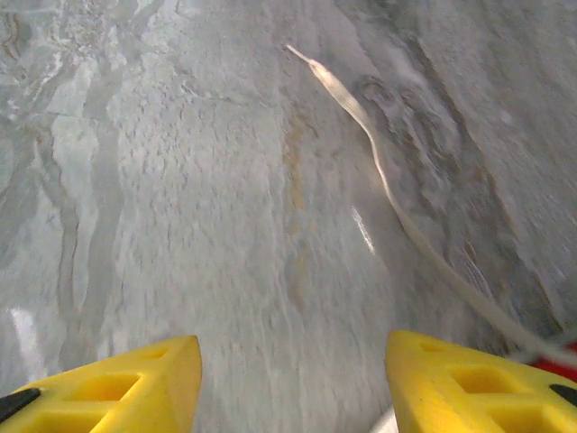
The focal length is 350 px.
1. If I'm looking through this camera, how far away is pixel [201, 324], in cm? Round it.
16 centimetres.
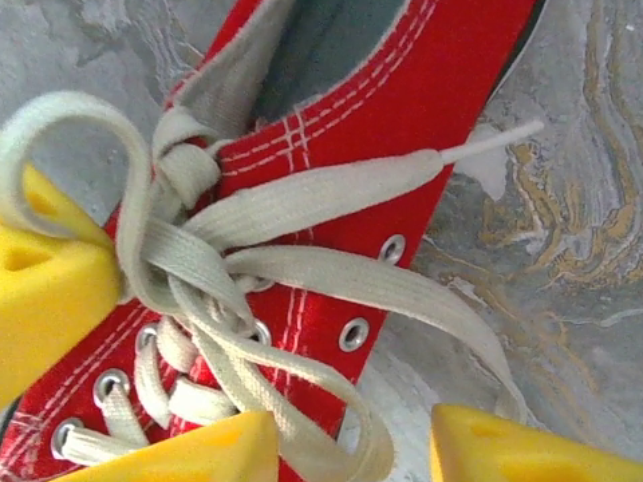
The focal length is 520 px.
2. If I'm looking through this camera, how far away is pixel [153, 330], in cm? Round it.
13 centimetres.
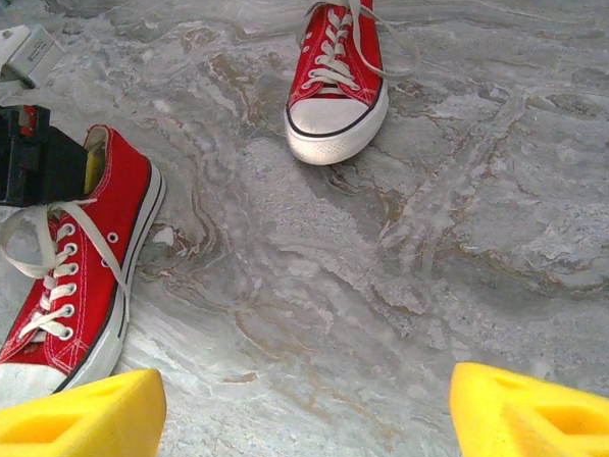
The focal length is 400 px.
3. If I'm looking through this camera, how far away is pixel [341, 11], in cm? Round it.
37 centimetres.
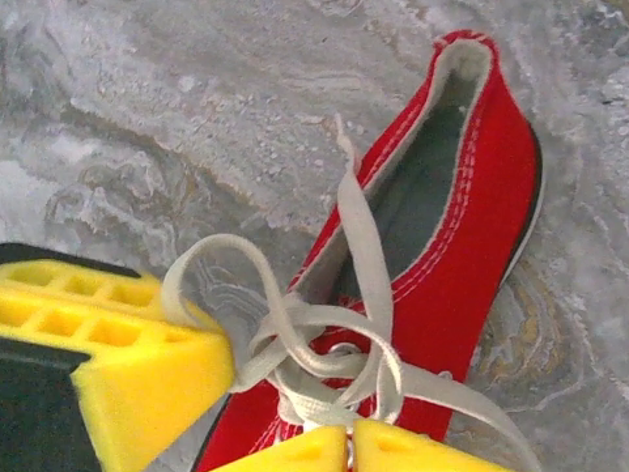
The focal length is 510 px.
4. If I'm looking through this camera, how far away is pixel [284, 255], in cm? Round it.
23 centimetres.
